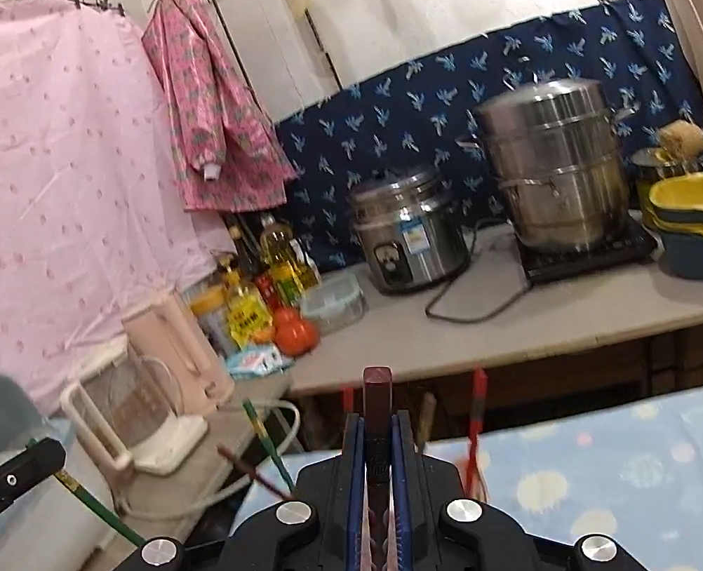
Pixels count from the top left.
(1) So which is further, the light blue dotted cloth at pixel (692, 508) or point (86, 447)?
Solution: Point (86, 447)
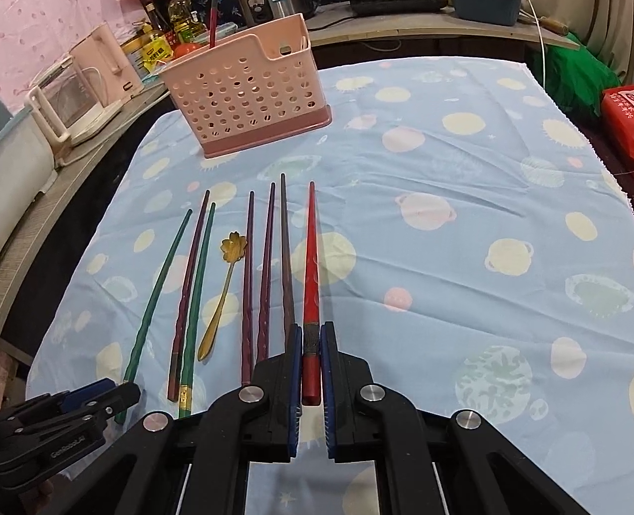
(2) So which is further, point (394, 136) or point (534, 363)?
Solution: Point (394, 136)
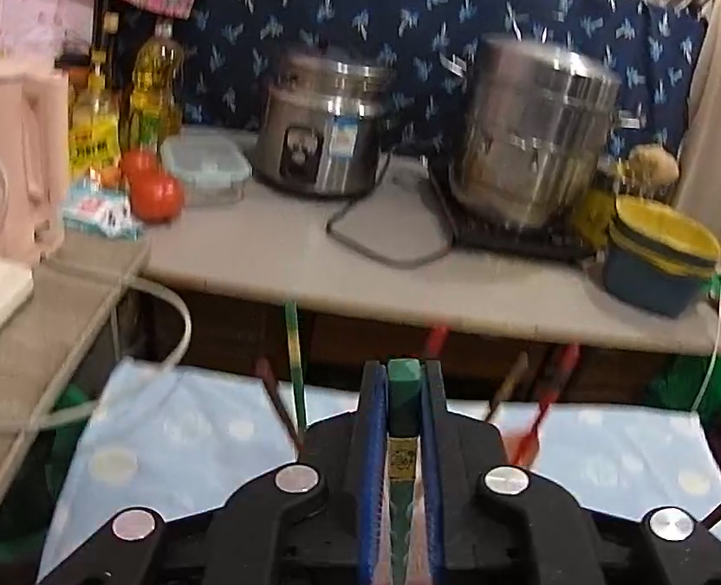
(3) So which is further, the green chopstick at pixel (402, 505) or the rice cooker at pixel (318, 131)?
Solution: The rice cooker
